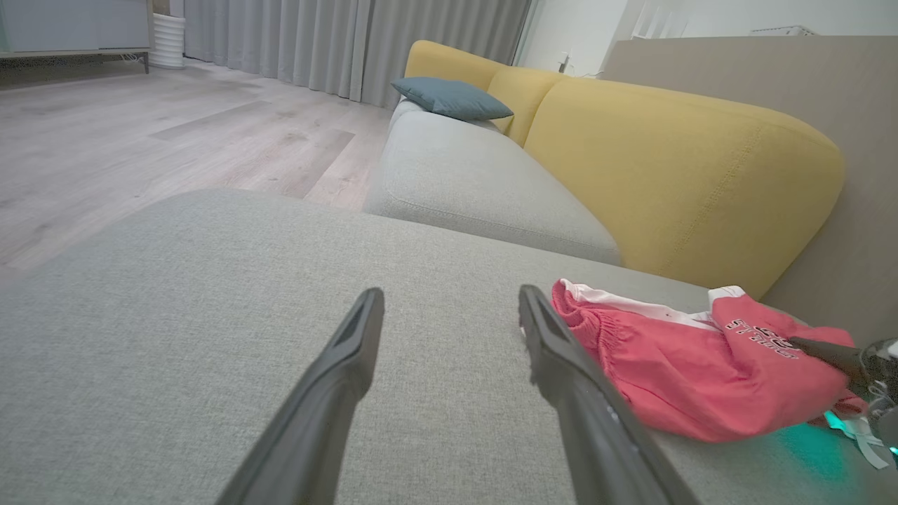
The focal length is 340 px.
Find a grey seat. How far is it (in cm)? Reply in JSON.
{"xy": [459, 181], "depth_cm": 73.1}
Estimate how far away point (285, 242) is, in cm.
34.7
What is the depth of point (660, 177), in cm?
73.5
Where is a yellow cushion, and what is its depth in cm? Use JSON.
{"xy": [703, 174], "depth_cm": 63.9}
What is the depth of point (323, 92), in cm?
336.5
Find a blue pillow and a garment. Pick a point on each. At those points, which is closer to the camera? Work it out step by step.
Blue pillow: pixel (450, 99), depth: about 160.3 cm
Garment: pixel (712, 377), depth: about 27.0 cm
Comparison: 27.0 < 160.3
Closer to the camera: garment
